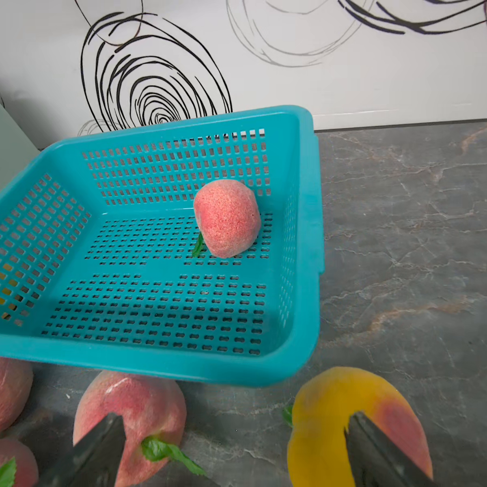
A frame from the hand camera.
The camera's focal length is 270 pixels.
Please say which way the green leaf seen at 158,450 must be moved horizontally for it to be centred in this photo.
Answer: right
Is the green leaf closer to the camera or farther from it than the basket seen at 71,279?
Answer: closer
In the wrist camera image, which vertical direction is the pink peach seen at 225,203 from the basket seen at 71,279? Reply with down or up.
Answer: up
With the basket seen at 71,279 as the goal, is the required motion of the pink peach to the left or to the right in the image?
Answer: left
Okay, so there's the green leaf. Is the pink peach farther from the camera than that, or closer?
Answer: farther
